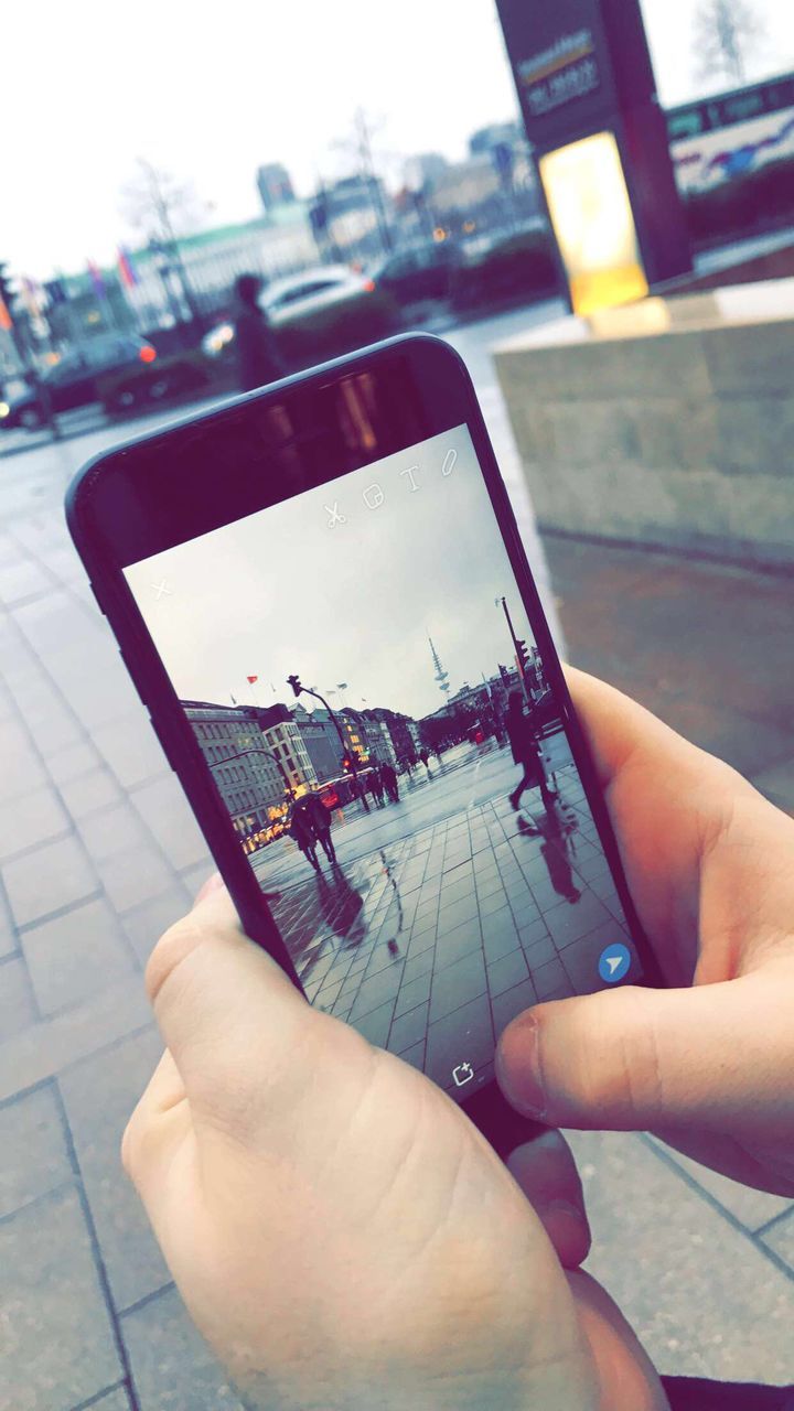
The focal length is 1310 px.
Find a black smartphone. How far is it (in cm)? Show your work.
Position in the image: (366, 707)
Edge pixels: (242, 402), (530, 1130)
Size in the image = √((530 - 242)² + (1130 - 402)²) = 783 px
Actual size ≈ 13.2 cm
Distance from the camera = focal length × actual size / size in the image = 1310 × 13.2 / 783 = 22.1 cm
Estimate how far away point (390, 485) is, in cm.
22.0
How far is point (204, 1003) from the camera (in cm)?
19.3
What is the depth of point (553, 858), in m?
0.24
